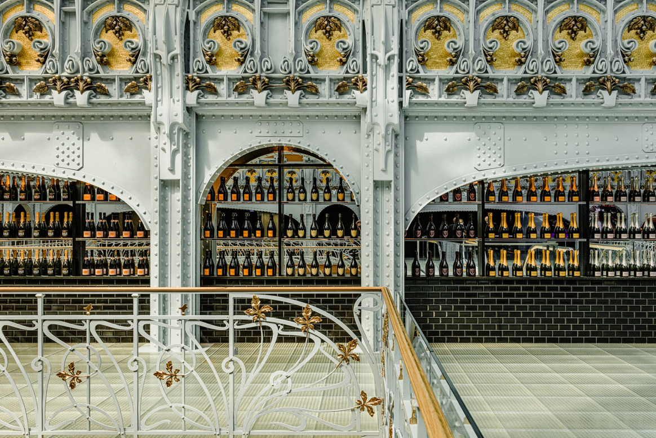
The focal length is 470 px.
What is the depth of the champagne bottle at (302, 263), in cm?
600.0
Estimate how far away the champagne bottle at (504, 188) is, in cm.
591.4
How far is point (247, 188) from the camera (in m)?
6.273
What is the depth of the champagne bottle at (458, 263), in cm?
589.5
